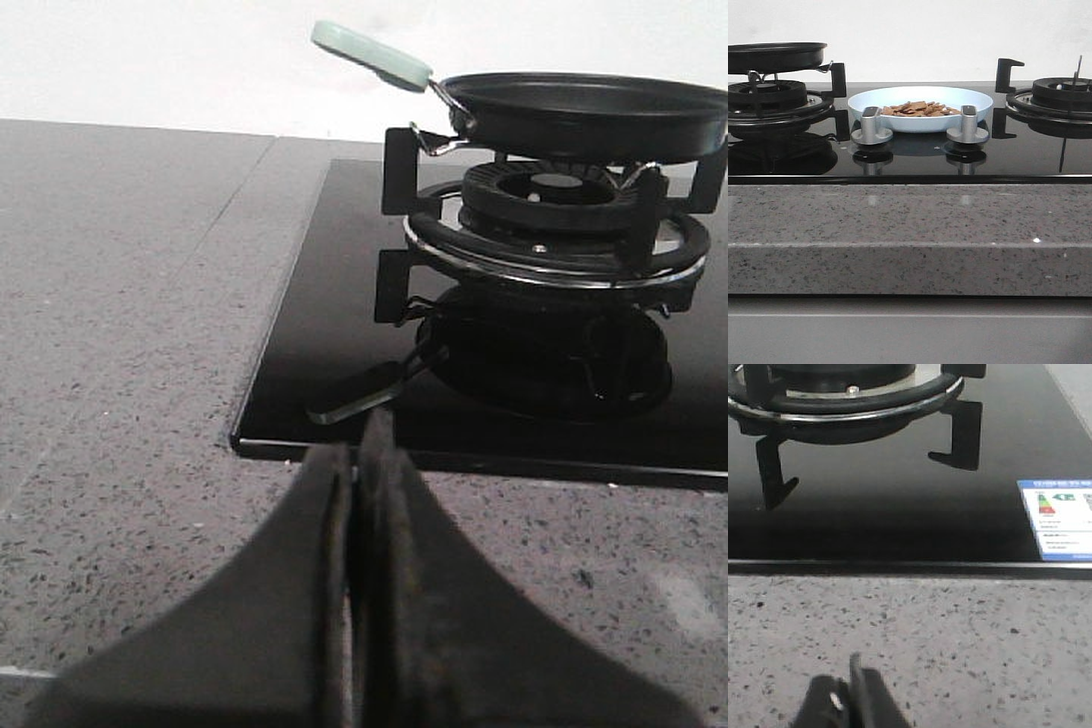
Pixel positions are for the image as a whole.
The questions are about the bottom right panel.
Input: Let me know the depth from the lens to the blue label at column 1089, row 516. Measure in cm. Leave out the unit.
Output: 25.1
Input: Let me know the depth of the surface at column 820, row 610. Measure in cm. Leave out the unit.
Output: 20.5
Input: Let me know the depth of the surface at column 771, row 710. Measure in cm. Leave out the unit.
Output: 16.6
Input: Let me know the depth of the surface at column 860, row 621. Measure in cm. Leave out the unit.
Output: 20.0
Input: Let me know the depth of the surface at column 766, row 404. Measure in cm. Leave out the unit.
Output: 34.9
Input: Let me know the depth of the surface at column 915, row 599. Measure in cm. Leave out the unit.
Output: 21.2
